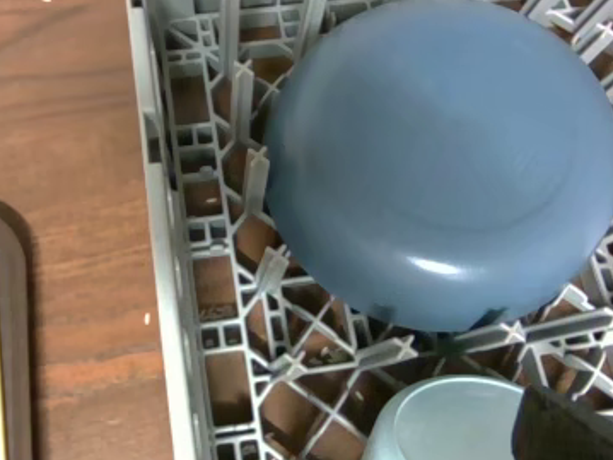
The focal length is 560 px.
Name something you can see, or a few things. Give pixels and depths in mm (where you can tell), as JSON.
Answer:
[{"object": "dark blue bowl", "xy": [441, 151], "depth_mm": 291}, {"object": "dishwasher rack", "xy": [186, 271]}, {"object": "pale blue vessel", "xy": [441, 459], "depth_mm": 246}]

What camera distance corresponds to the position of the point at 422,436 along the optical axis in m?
0.257

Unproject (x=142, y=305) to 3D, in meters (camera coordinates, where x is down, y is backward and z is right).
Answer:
(0.048, -0.345, -0.106)

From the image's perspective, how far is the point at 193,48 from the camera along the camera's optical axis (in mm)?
390

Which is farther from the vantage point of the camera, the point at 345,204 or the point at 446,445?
the point at 345,204

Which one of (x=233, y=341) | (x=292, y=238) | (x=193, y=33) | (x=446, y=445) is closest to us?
(x=446, y=445)

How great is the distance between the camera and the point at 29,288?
33.7cm

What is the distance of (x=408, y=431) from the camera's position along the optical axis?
10.19 inches

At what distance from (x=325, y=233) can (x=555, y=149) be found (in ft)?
0.403

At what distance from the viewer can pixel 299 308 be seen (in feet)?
1.118

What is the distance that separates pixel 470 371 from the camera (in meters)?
0.350

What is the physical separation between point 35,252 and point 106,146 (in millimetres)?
88

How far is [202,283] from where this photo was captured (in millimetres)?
347

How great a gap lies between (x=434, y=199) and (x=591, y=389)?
171mm

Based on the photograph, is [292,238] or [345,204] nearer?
[345,204]

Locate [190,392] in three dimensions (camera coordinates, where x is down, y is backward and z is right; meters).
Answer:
(0.073, -0.245, -0.053)

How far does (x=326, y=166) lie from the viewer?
29.0 centimetres

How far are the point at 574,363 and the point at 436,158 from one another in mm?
164
